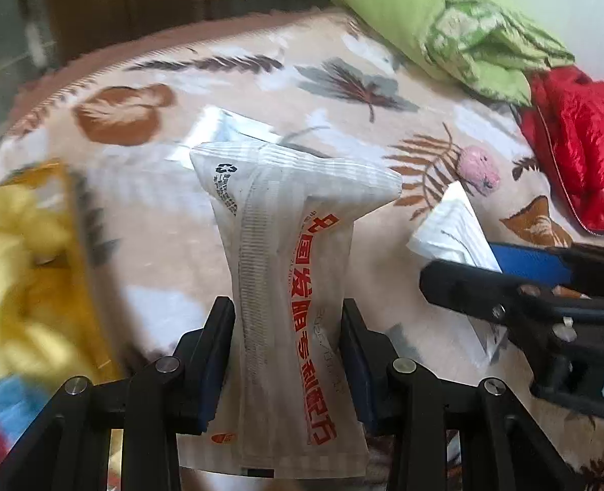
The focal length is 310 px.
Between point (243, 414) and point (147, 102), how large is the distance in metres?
0.324

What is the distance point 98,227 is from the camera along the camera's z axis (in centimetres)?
21.0

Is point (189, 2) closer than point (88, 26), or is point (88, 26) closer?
point (88, 26)

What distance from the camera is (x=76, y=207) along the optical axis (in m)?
0.202

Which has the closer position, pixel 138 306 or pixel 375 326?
pixel 138 306

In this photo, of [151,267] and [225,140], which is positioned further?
[225,140]

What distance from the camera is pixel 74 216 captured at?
183 mm

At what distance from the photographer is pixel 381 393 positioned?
0.242 ft

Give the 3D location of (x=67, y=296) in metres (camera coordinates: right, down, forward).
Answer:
(-0.137, 0.032, 0.145)

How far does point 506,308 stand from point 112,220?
25.6 cm

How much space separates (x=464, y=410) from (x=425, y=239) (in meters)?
0.071

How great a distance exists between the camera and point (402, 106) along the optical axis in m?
0.356

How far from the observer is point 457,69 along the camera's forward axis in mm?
299

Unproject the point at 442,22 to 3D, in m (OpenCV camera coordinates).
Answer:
(0.174, -0.262, 0.276)

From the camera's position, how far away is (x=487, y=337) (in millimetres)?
210

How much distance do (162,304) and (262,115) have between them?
0.721ft

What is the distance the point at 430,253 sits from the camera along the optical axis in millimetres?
119

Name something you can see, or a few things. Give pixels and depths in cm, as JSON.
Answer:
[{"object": "white red-lettered packet", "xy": [287, 286], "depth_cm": 9.1}]
